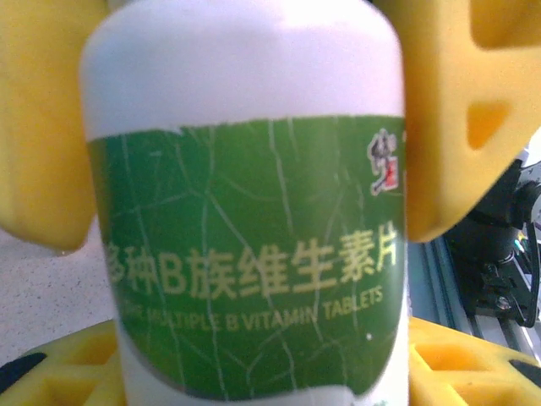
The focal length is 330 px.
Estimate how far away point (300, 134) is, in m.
0.042
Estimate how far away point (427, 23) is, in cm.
4.3
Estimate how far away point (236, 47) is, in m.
0.039
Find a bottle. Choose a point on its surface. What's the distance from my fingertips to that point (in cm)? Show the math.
Where the fingertips would meet: at (274, 323), depth ≈ 9.3 cm
Bottle: at (245, 118), depth ≈ 4.1 cm
Ahead = object depth − fingertip depth = 4.1 − 9.3 = -5.2 cm
Right of the fingertips ≈ -0.4 cm
Down from the fingertips ≈ -4.5 cm
Distance = √(ahead² + right² + down²) = √((-5.2)² + (-0.4)² + (-4.5)²) = 6.9 cm
